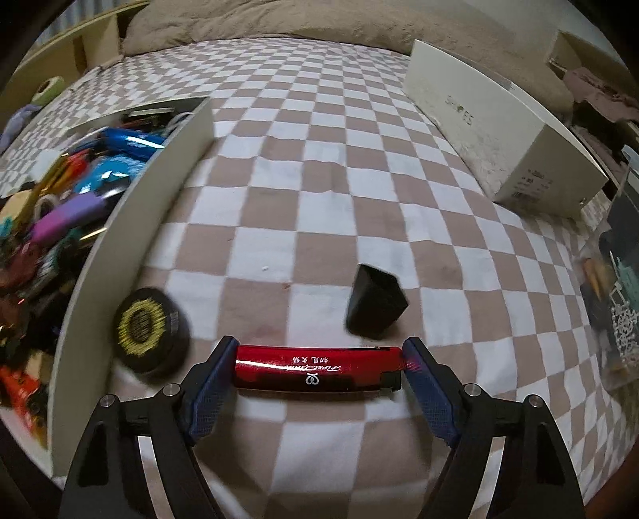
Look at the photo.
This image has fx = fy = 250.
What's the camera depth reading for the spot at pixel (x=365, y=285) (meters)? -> 0.109
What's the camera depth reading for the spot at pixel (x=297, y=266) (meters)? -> 0.133
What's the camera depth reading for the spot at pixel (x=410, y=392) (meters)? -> 0.106
